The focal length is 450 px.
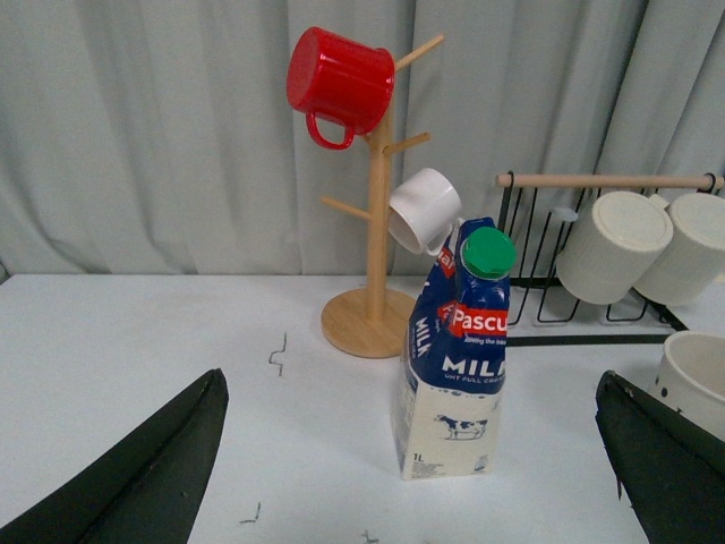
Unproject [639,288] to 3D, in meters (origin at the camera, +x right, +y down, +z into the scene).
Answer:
(0.301, 0.010, 0.487)

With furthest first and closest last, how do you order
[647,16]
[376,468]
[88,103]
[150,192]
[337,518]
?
[150,192] → [88,103] → [647,16] → [376,468] → [337,518]

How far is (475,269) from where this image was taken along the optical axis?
26.3 cm

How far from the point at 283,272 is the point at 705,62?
0.536 metres

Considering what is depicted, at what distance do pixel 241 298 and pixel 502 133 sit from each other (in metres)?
0.375

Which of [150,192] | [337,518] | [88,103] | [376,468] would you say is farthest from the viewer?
[150,192]

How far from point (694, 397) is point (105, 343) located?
567 mm

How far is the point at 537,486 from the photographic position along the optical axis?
0.361 meters

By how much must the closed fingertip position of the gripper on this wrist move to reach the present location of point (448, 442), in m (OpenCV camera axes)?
(0.054, 0.098, 0.228)

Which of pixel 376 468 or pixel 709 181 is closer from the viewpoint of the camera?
pixel 376 468

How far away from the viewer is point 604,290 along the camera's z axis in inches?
18.34

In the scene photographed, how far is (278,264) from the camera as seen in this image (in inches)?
24.42

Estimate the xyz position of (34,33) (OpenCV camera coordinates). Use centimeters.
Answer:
(-31.8, -23.8, 43.6)

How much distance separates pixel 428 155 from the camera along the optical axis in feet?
1.681

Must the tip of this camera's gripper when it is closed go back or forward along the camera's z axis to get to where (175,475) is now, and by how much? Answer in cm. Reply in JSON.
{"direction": "back", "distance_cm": 2.4}

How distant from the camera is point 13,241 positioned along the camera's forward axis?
595mm

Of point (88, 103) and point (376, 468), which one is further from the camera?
point (88, 103)

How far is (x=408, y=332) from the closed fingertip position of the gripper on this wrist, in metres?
0.248

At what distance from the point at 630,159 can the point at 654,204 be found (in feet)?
0.361

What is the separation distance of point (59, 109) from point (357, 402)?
43.9 cm

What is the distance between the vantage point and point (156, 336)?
1.709 ft

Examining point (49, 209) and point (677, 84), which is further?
point (49, 209)

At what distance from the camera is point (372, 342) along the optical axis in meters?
0.494

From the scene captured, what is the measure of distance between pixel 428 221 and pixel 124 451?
419 millimetres

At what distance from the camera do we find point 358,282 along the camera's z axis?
2.042ft

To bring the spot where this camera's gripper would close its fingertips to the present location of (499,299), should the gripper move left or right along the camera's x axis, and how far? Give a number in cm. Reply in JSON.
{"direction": "right", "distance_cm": 7.2}

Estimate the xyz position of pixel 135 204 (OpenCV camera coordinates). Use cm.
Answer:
(-27.8, -9.1, 55.0)
